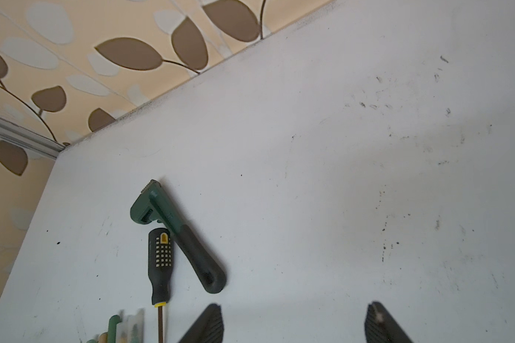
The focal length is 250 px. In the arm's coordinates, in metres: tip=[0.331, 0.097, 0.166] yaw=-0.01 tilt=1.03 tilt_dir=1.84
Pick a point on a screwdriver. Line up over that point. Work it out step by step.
Screwdriver: at (159, 236)
Where the gripper would land: (365, 319)
Error right in the image: about -0.255 m
Error up in the image: about 0.094 m
Image right, in the arm's axes = (cos(yaw), sin(yaw)) = (cos(-0.01), sin(-0.01)) = (1.000, -0.010)
Image up, in the arm's axes = (-sin(yaw), cos(yaw)) = (0.010, 1.000)
Move = error right * image right + error up * image up = -0.255 * (1.000, -0.010) + 0.094 * (0.010, 1.000) = (-0.254, 0.097) m
Goal = tip + move = (0.331, 0.097) + (-0.254, 0.097) = (0.077, 0.194) m
Distance to move = sqrt((-0.254)^2 + 0.097^2) = 0.272 m
Already lined up (within 0.02 m)? 0.272 >= 0.02, so no
